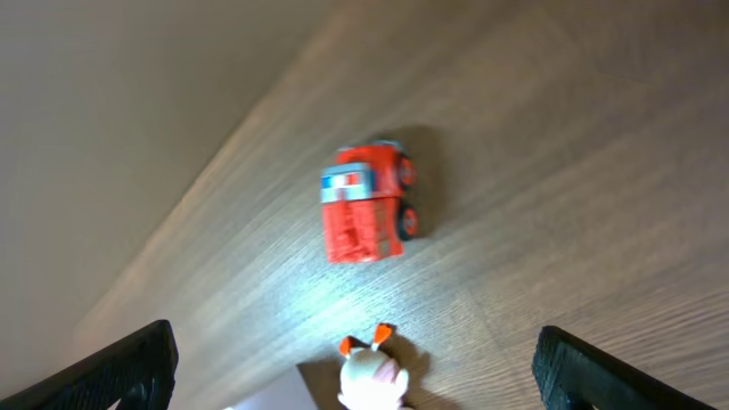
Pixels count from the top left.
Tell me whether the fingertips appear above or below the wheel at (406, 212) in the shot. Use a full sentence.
In the shot, the fingertips are below the wheel at (406, 212).
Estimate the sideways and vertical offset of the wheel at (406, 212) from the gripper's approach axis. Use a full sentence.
The alignment correction needed for the wheel at (406, 212) in the tool frame is 3.6 cm right and 6.4 cm down.
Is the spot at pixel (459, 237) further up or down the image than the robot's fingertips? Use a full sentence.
The spot at pixel (459, 237) is further up in the image.
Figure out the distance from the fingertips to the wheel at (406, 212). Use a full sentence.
The separation between the fingertips and the wheel at (406, 212) measures 22.0 cm.
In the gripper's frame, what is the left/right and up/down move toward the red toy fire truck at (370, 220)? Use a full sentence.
In gripper coordinates, pointing the fingers straight at the red toy fire truck at (370, 220) calls for a shift of 0.6 cm right and 5.4 cm down.
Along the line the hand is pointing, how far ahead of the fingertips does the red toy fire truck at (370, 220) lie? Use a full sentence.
Projected onto the approach axis, the distance from the fingertips to the red toy fire truck at (370, 220) comes to 17.2 cm.
